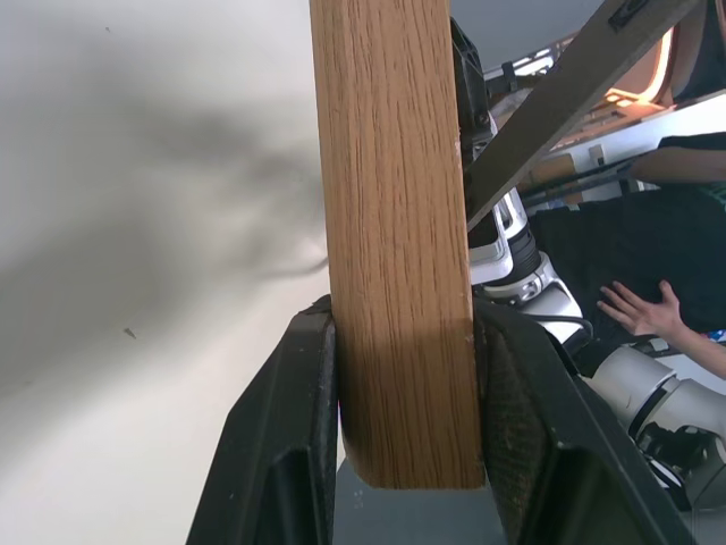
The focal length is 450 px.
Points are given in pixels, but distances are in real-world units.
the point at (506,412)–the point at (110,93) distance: 9.4 inches
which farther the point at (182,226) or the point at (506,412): the point at (182,226)
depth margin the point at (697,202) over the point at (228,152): 25.5 inches
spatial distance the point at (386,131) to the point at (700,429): 13.5 inches
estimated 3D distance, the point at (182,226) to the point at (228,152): 2.7 inches
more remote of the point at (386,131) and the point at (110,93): the point at (110,93)
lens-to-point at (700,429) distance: 11.9 inches
